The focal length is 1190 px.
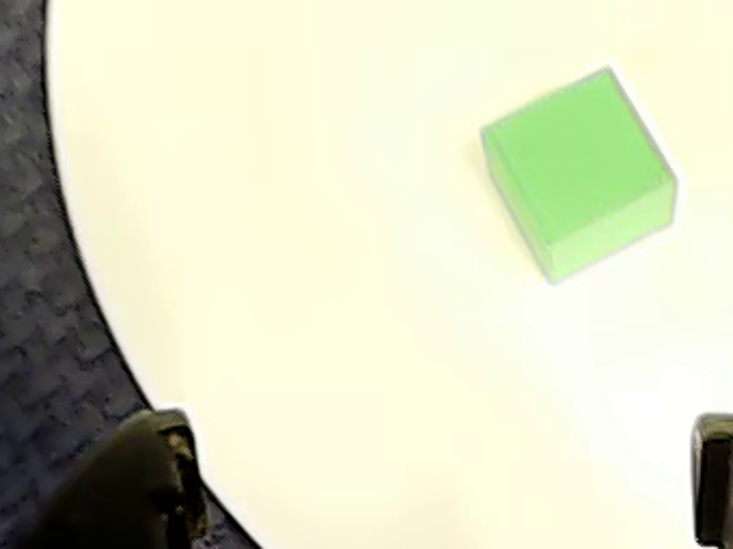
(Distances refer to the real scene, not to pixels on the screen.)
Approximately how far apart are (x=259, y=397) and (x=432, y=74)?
0.063m

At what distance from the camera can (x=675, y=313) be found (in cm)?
18.5

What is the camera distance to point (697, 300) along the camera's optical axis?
18.5 cm

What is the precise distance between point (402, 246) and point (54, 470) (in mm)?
69

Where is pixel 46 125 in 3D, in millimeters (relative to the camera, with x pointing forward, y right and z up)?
(203, -58, 26)

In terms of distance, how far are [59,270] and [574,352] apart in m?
0.087

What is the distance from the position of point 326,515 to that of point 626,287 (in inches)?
2.37

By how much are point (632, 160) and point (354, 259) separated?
0.156ft

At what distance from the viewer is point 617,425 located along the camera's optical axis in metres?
0.179

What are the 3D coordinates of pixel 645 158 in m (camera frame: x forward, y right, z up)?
(0.172, 0.041, 0.017)

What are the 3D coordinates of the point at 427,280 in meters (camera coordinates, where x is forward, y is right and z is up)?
(0.189, 0.010, -0.001)

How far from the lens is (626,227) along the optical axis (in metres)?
0.179

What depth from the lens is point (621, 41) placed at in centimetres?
20.0

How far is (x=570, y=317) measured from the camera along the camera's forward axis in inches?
7.33

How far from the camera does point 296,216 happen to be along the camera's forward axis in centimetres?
19.4

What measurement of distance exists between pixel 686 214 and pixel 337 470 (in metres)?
0.071

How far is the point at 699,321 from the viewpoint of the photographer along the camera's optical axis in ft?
0.603

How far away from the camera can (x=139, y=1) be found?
0.207m
